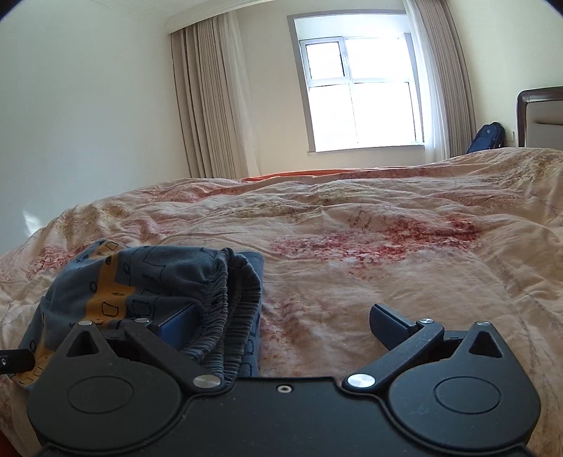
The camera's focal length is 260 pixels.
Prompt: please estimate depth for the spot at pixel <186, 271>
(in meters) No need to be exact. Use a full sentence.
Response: The spot at pixel <186, 271> lies at roughly 0.15 m from the camera.

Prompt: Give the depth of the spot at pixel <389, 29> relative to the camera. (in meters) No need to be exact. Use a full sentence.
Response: From the viewpoint of this photo, the spot at pixel <389, 29> is 2.32 m away.

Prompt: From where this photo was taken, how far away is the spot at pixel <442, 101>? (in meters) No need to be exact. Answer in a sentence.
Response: The distance between the camera and the spot at pixel <442, 101> comes out to 2.03 m.

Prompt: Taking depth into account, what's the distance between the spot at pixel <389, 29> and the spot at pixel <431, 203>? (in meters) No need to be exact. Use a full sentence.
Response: The distance from the spot at pixel <389, 29> to the spot at pixel <431, 203> is 3.49 m.

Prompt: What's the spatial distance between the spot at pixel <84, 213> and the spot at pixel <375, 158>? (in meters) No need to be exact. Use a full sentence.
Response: The spot at pixel <375, 158> lies at a distance from the spot at pixel <84, 213> of about 2.65 m.

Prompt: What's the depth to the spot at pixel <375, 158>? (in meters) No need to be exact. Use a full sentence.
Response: The spot at pixel <375, 158> lies at roughly 2.59 m from the camera.

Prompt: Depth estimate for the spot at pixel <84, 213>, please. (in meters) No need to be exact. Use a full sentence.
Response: Seen from the camera, the spot at pixel <84, 213> lies at a depth of 0.57 m.

